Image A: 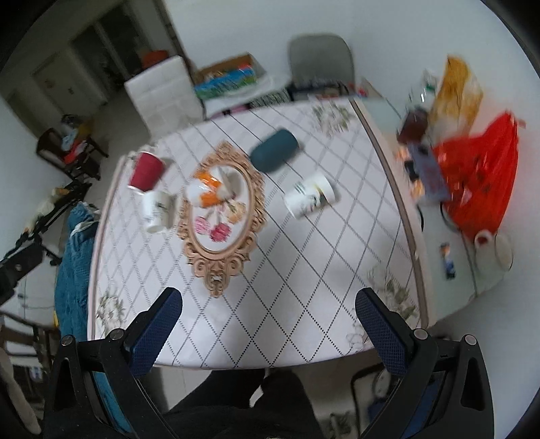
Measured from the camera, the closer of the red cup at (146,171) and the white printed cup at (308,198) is the white printed cup.
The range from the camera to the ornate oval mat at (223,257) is 41.2 centimeters.
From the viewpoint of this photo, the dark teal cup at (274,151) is 43.4 centimeters away.
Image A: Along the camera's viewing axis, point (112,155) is 186.4 centimeters out.
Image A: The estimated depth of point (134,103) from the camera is 89.9 centimeters.
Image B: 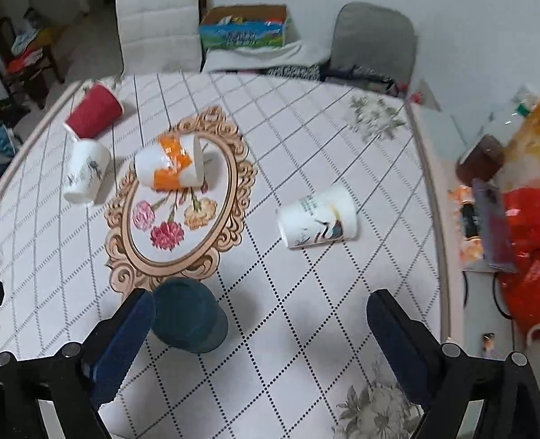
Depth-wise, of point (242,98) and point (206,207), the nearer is point (206,207).
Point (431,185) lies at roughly 38.5 centimeters from the camera.
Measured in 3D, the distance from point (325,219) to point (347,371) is 16.4 centimeters.
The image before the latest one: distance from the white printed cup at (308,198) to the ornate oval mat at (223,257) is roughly 20.4 centimeters
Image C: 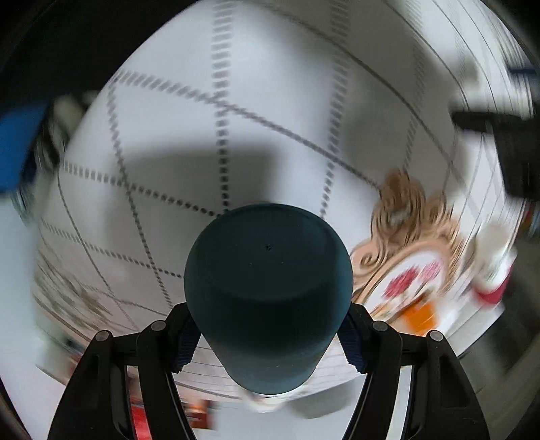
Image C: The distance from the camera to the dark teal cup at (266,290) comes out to 6.6 centimeters.
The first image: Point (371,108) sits 53.2 centimeters from the camera.
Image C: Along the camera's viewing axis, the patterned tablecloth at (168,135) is 7.4 centimeters out.
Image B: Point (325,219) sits 28.1 centimeters from the camera.
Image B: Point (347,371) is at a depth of 25.1 centimeters.
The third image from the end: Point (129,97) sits 258.0 centimeters from the camera.
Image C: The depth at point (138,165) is 7.8 centimeters.
